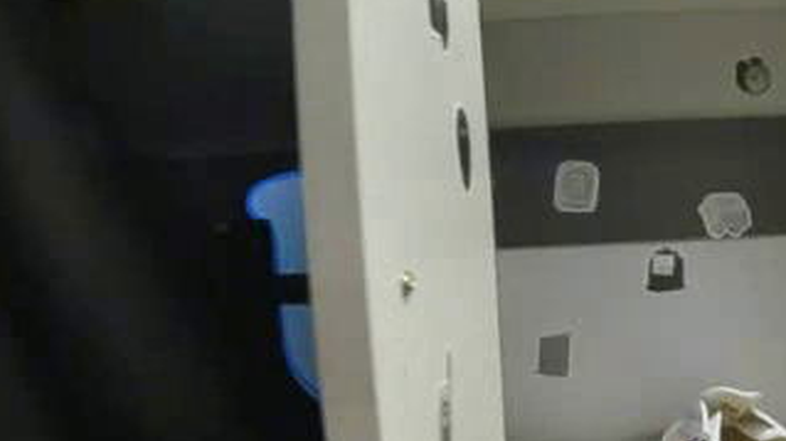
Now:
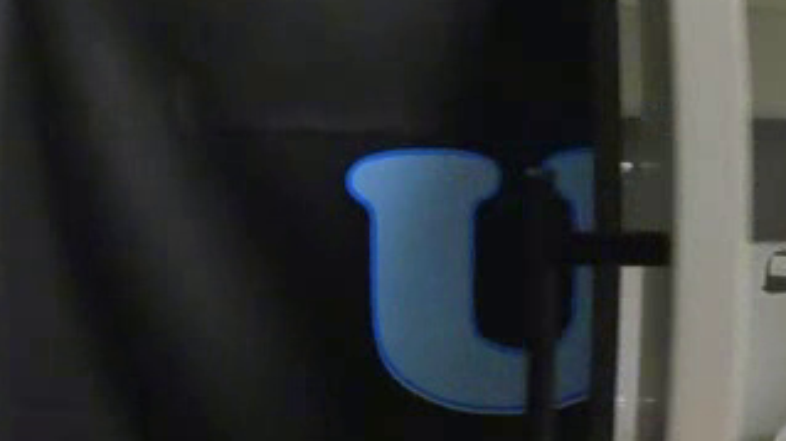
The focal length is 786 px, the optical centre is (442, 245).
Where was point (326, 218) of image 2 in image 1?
[231, 241]
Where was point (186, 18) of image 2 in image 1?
[89, 55]
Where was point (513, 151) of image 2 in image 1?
hidden
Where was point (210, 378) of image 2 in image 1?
[135, 398]
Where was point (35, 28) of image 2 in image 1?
out of view
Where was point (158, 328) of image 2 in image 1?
[84, 354]
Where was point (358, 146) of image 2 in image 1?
[256, 170]
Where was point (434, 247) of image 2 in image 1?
hidden
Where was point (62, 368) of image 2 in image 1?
out of view
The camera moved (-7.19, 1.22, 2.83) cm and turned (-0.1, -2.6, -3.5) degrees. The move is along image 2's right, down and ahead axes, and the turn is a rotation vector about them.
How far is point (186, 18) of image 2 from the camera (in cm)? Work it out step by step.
Match in image 1: (89, 55)
Lens distortion: too large to triangulate
Depth ≈ 83.9 cm
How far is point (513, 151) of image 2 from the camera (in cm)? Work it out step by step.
Match in image 1: hidden, so can't triangulate
Depth ≈ 80.8 cm
